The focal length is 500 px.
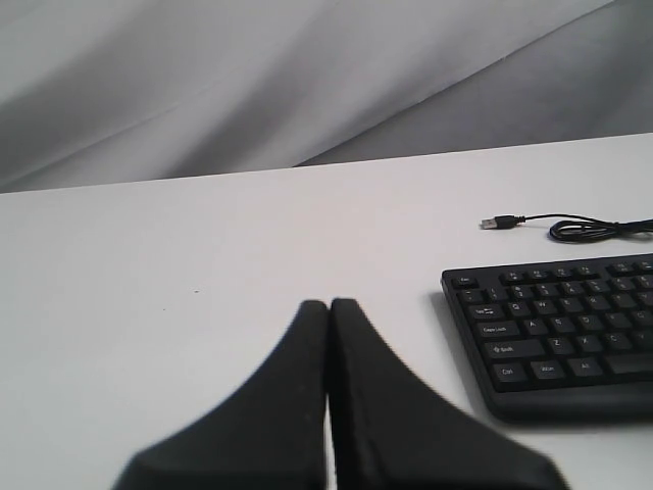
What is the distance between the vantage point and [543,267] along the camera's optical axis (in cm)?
41.1

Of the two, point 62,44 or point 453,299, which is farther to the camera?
point 62,44

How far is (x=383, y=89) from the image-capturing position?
830 millimetres

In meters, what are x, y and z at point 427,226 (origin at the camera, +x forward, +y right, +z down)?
(0.525, 0.107, 0.004)

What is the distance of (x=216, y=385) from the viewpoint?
13.71 inches

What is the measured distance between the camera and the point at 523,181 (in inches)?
23.91

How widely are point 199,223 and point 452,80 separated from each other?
0.536m

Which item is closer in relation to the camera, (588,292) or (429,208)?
(588,292)

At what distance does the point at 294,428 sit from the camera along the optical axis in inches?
2.54

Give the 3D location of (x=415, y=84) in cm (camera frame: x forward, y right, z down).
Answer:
(84.2, 15.2, -23.1)

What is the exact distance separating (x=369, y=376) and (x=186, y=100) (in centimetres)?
72.1

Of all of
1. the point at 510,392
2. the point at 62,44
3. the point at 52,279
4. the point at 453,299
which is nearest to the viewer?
the point at 510,392

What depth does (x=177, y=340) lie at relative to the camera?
0.383 meters

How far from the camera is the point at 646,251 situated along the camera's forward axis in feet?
1.596

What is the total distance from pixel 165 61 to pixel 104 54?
0.252 feet

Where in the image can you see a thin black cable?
(587, 233)

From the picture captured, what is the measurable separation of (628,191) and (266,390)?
0.629m

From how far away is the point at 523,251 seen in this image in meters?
0.486
